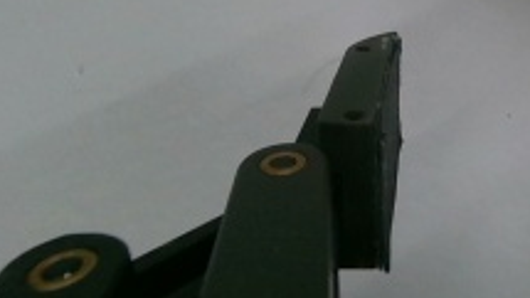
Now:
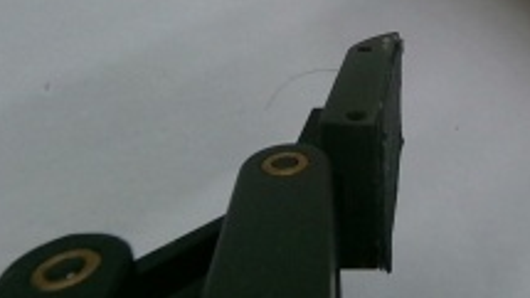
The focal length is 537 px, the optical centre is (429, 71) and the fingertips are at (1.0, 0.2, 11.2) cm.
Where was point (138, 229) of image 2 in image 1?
[151, 223]
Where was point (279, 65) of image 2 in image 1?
[318, 48]
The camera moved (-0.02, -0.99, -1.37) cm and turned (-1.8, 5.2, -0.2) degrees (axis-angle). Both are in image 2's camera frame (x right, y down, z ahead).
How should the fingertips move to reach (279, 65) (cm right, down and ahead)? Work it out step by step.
Match in image 1: (318, 48)
Lens distortion: small
Without the rotation = (318, 48) rotated by (1.8, -5.2, 0.2) degrees = (266, 30)
Shift in y = 30 - 65 = -35 px
Pixels from centre = 30 - 71 = -41 px
Depth = (focal length * move down - pixels from centre * move ahead) / shift = (537 * (-0.99) - (-41) * (-1.37)) / (-35) = (-531.63 - 56.17) / (-35) = -587.8 / (-35) = 16.8 cm
Right of the camera = (x - centre x) * depth / focal length = (279 - 429) * 16.8 / 537 = -4.7 cm
Down from the camera = (y - centre y) * depth / focal length = (65 - 71) * 16.8 / 537 = -0.2 cm
From the fingertips = (right, down, depth) - fingertips = (-4.7, -0.2, 16.8) - (1.0, 0.2, 11.2) = (-5.7, -0.4, 5.6) cm
Between the fingers? no
